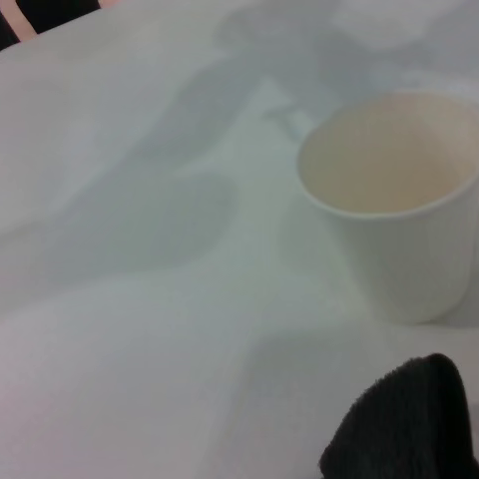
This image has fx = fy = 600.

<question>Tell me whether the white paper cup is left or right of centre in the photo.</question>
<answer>right</answer>
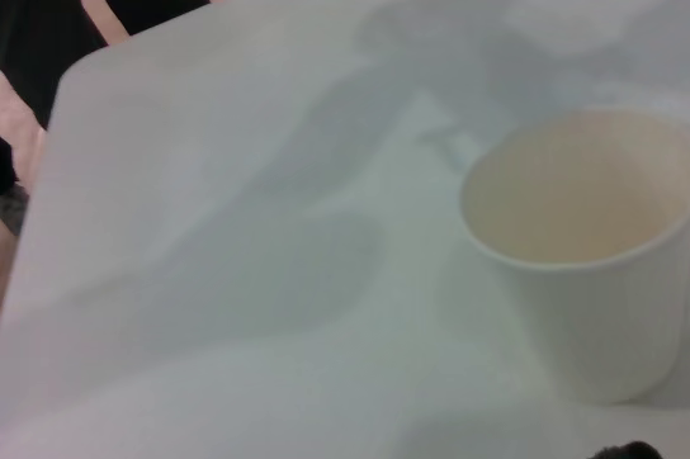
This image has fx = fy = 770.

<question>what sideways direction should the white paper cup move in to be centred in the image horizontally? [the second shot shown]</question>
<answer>left</answer>
